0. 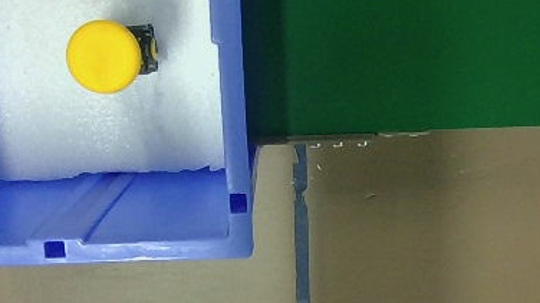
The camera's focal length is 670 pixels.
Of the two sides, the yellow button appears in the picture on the left.
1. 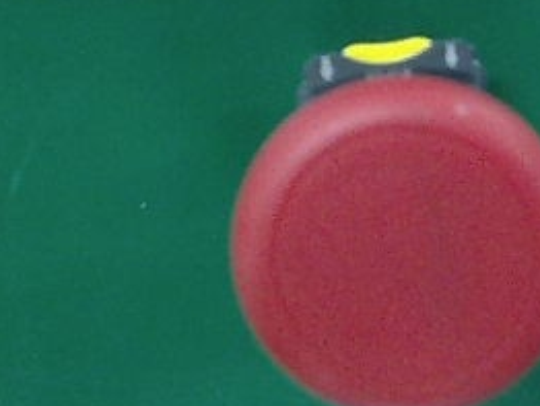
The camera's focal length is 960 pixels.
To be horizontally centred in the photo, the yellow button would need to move left.
